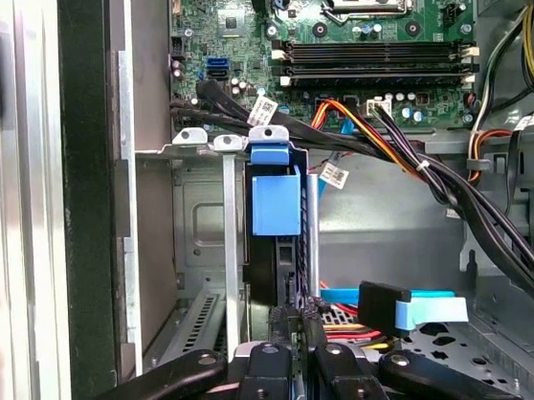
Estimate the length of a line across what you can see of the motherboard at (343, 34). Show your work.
True span: about 24.2 cm
Edges: (171, 34), (473, 34)
Apparent span = 473 - 171 = 302 px
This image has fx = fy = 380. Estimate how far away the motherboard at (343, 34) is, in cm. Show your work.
Distance from the camera = focal length * true span / apparent span = 380 * 24.2 / 302 = 30.5 cm
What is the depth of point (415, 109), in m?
0.30
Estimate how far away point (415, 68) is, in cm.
29.4
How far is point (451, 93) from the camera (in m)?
0.30
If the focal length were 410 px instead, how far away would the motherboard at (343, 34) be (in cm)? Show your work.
Distance from the camera = focal length * true span / apparent span = 410 * 24.2 / 302 = 32.9 cm
